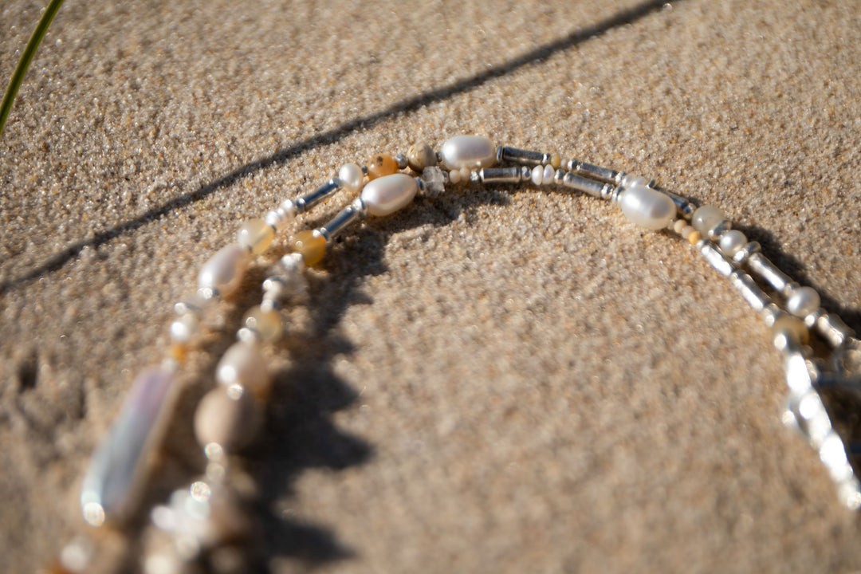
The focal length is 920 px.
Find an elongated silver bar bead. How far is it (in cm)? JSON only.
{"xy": [127, 450], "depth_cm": 9.9}
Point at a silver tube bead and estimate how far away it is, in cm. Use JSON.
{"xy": [593, 171], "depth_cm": 13.1}
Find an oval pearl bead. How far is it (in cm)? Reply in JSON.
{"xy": [226, 419], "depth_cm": 10.2}
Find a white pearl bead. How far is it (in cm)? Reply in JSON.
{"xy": [389, 194], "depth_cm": 12.7}
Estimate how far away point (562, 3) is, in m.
0.157
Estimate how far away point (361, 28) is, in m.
0.151
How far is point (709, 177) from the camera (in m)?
0.133
